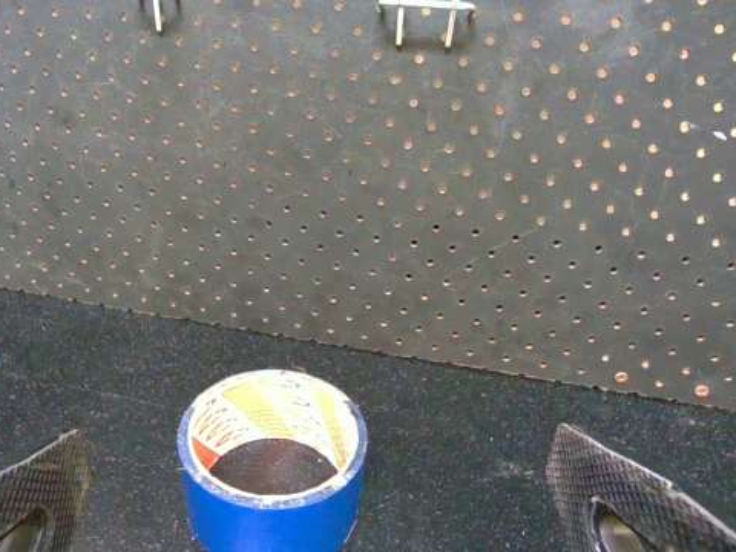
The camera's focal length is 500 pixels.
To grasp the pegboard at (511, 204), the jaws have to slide right.
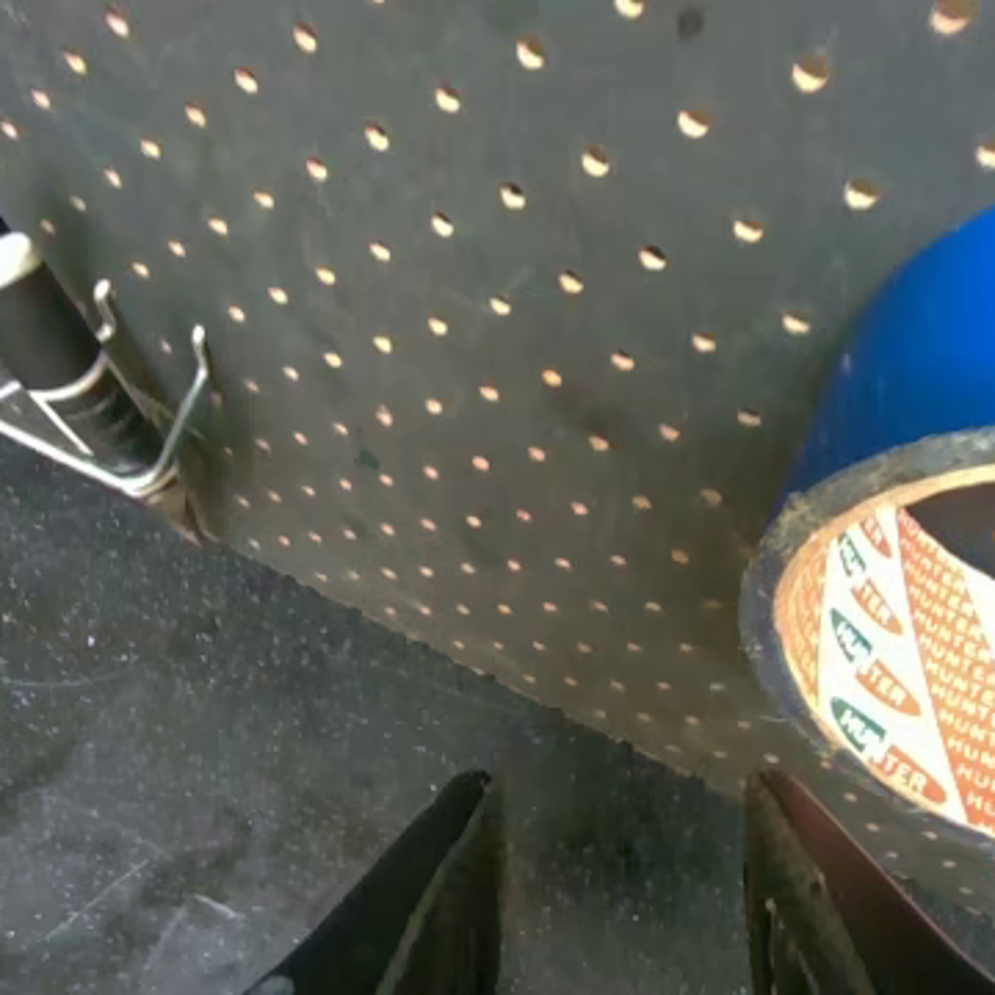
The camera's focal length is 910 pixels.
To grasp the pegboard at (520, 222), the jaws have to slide left.
